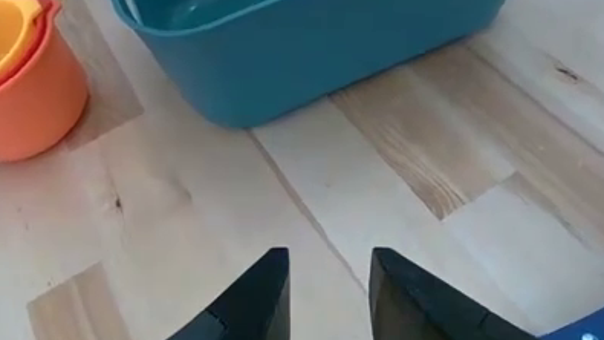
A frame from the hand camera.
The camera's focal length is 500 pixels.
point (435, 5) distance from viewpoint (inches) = 9.1
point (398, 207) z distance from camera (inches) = 8.8
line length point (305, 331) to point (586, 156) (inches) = 5.7
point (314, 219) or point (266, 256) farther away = point (314, 219)
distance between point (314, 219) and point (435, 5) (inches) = 4.4
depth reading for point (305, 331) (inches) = 7.7
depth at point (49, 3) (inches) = 9.8
